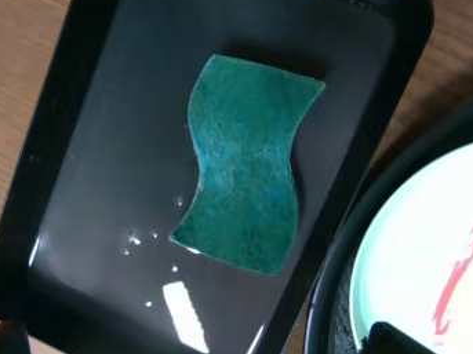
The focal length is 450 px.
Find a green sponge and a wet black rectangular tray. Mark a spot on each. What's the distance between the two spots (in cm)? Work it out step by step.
Green sponge: at (250, 164), depth ≈ 25.4 cm
Wet black rectangular tray: at (97, 186), depth ≈ 30.2 cm
Gap in the image plane ≈ 9.8 cm
Depth gap = 30.2 - 25.4 = 4.8 cm
Distance = sqrt(gap in the image plane^2 + depth gap^2) = sqrt(9.8^2 + 4.8^2) = 10.9 cm
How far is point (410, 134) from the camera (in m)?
0.264
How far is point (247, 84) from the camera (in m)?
0.248
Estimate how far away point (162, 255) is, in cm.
29.8
